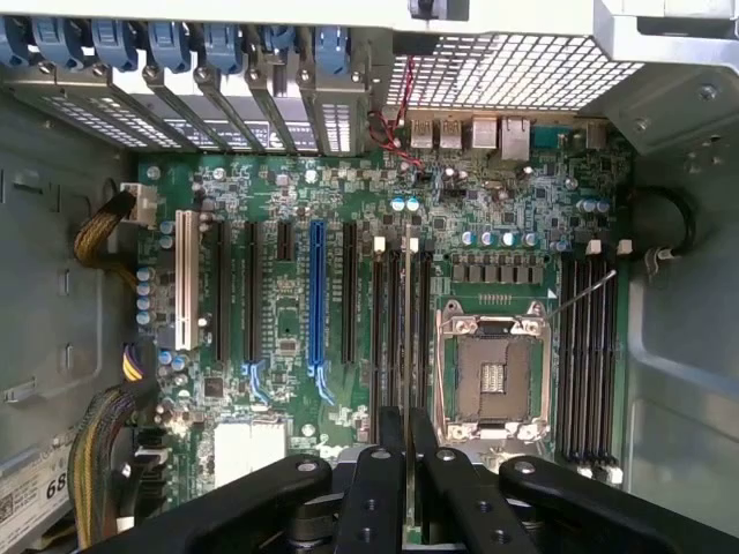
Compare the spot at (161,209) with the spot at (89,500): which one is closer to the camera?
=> the spot at (89,500)
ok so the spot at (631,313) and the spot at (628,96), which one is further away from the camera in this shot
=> the spot at (631,313)
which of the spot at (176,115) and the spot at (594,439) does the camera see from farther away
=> the spot at (594,439)
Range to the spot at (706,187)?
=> 23.8 centimetres
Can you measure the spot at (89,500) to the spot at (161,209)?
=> 16.8 centimetres
